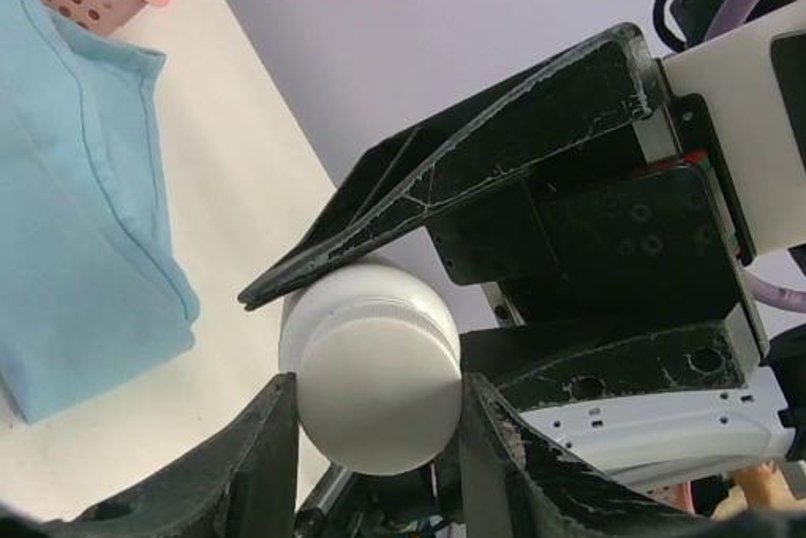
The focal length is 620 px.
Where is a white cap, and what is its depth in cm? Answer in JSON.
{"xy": [370, 342], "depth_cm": 13.6}
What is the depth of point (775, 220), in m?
0.16
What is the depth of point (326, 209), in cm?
19.9
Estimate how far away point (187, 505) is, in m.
0.07
